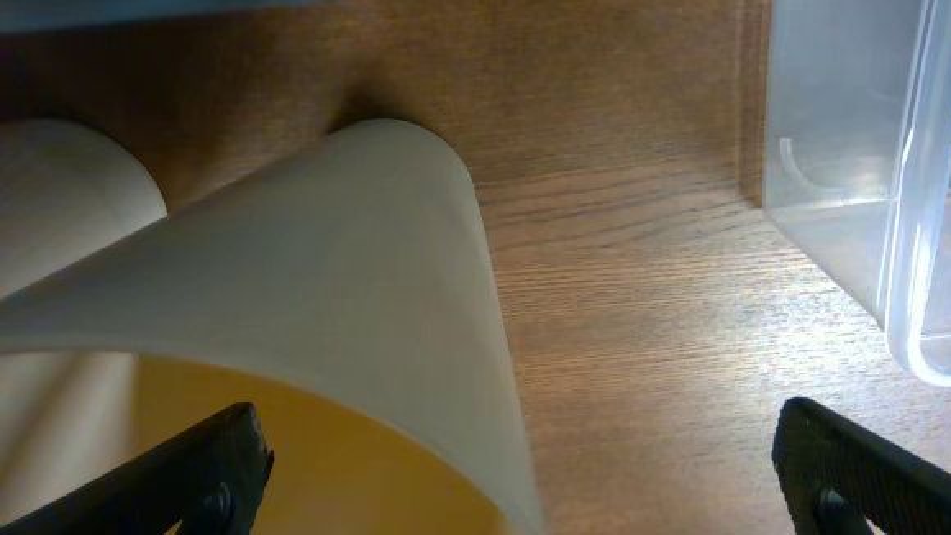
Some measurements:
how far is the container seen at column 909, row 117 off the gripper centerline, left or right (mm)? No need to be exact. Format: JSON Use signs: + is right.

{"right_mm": 89}

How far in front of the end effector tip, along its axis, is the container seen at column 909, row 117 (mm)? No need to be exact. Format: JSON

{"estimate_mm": 51}

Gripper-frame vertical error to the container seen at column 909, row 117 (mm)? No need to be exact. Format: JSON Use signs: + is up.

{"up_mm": 44}

